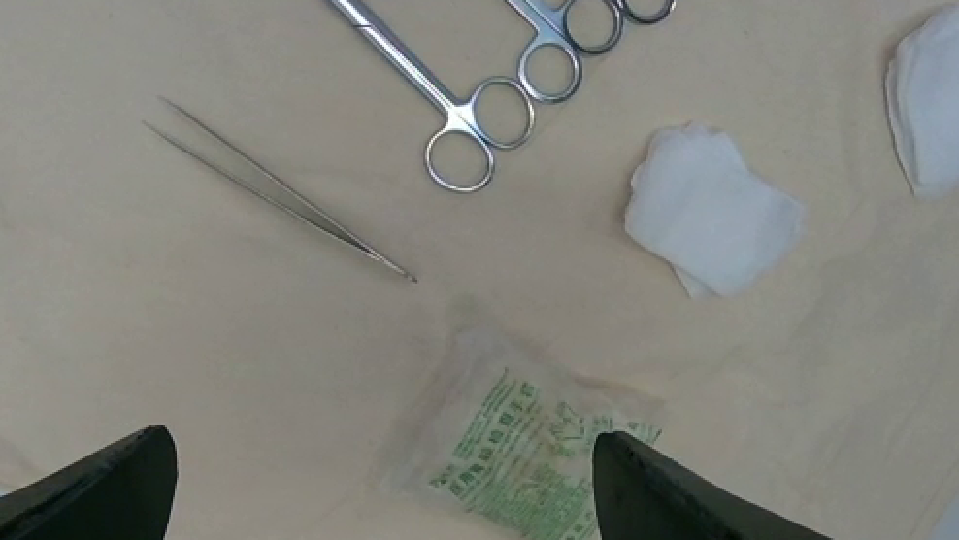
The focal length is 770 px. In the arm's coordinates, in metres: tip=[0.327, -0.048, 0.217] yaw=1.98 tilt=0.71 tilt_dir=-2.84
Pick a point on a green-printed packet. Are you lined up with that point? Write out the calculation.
Green-printed packet: at (517, 455)
Where the gripper would land if lowered straight down: (365, 315)
Error right in the picture ~ 0.066 m
Error up in the picture ~ -0.058 m
Picture right, in the arm's axes = (cos(yaw), sin(yaw)) = (cos(1.98), sin(1.98)) = (-0.398, 0.917)
Picture up, in the arm's axes = (-sin(yaw), cos(yaw)) = (-0.917, -0.398)
Move = error right * picture right + error up * picture up = 0.066 * (-0.398, 0.917) + (-0.058) * (-0.917, -0.398) = (0.027, 0.084) m
Target = tip + move = (0.327, -0.048) + (0.027, 0.084) = (0.354, 0.036) m
Distance to move = sqrt(0.027**2 + 0.084**2) = 0.088 m
Lined up (within 0.02 m)? 0.088 >= 0.02, so no
